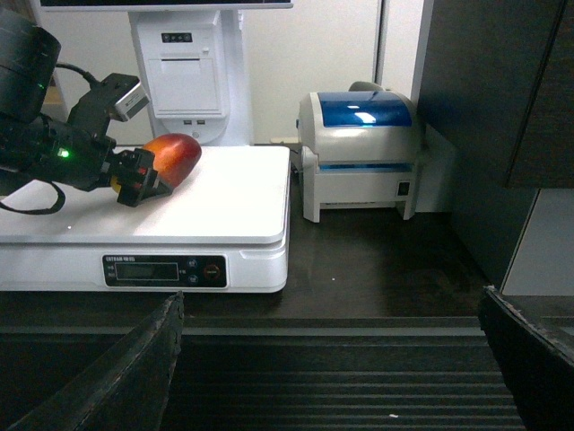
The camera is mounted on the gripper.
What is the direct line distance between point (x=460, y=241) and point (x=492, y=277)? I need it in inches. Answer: around 3.5 in
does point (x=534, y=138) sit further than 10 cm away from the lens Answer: yes
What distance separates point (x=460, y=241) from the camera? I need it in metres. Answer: around 0.511 m
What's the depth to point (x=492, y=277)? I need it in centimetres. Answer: around 43.1 cm
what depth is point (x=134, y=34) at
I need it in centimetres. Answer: around 56.9 cm
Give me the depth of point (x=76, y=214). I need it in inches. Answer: around 16.1 in
